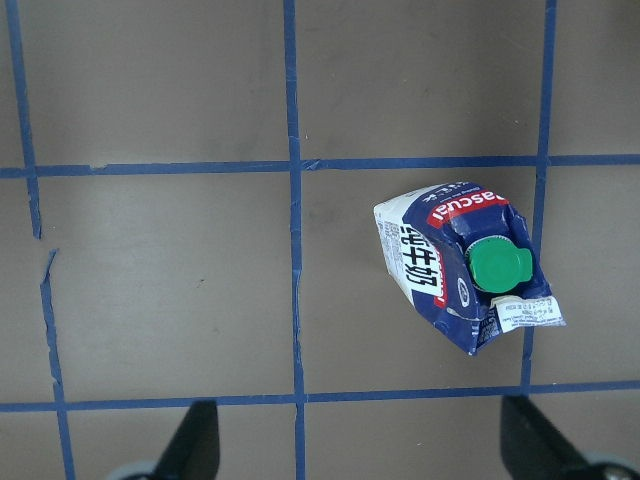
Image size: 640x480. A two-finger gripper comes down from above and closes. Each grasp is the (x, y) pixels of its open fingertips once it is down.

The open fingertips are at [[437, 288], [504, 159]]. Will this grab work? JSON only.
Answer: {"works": false, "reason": "slips"}

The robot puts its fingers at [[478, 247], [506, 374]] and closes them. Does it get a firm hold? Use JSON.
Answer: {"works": false, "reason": "finger_hits_object"}

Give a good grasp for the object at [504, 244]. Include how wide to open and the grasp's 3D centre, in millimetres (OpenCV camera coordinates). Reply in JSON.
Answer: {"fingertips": [[428, 338], [558, 286]], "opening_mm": 86, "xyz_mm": [106, 45, 289]}

